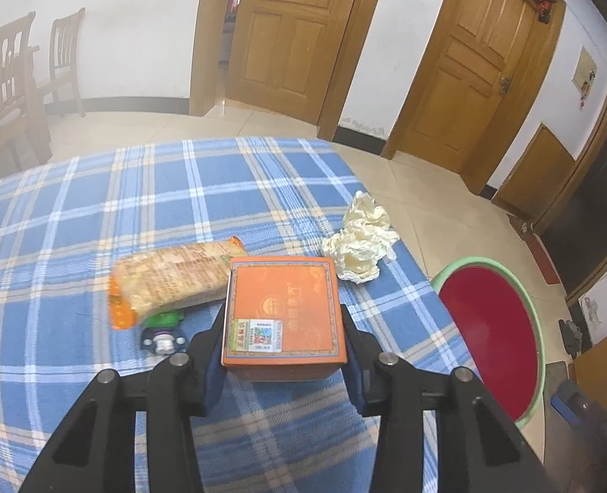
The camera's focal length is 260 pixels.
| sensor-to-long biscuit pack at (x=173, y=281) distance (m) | 0.13 |
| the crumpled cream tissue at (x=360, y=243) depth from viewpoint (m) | 0.18 |
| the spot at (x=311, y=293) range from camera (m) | 0.10 |
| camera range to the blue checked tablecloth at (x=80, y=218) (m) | 0.17 |
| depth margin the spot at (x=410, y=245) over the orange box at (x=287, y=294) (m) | 1.05 |
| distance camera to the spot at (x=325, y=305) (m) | 0.09 |
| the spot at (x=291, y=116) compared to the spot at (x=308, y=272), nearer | spot at (x=308, y=272) |
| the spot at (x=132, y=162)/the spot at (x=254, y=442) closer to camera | spot at (x=254, y=442) |
